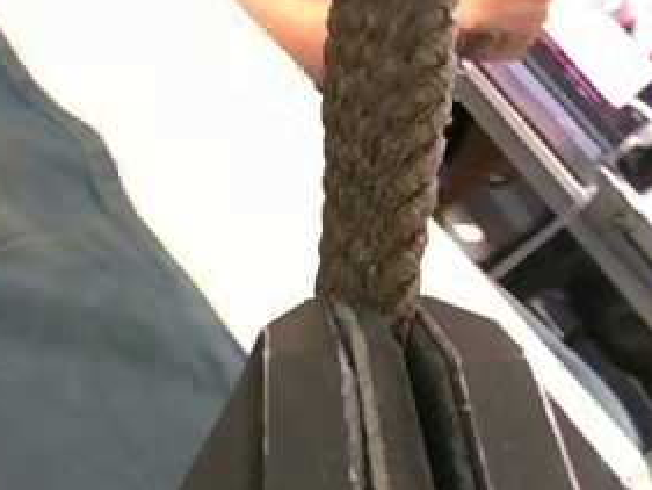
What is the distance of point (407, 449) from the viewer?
0.221 feet

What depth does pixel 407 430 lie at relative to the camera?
6.9cm

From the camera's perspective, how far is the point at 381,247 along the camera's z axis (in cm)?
8.7

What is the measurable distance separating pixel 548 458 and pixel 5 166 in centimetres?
33.0

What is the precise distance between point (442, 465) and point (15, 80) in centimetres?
38.1

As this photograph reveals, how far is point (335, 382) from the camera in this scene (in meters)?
0.072

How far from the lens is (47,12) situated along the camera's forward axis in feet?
1.587

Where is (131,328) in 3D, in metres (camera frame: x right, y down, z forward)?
(-0.074, 0.032, 0.346)

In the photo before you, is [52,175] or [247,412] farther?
[52,175]

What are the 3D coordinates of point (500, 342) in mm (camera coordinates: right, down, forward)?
(15, 8, 79)

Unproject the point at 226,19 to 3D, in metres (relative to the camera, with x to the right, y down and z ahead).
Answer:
(-0.072, -0.160, 0.670)

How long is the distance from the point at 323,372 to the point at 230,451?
11 millimetres

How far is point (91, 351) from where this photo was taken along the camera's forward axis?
0.324 m

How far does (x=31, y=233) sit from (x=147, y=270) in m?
0.054

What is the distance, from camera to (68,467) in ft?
0.931

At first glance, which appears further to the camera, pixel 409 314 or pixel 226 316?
pixel 226 316

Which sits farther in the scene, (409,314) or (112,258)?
(112,258)

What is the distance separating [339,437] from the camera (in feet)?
0.215

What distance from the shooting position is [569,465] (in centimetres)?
6.6

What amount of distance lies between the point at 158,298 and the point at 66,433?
0.090 meters

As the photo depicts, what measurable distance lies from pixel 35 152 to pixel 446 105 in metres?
0.323
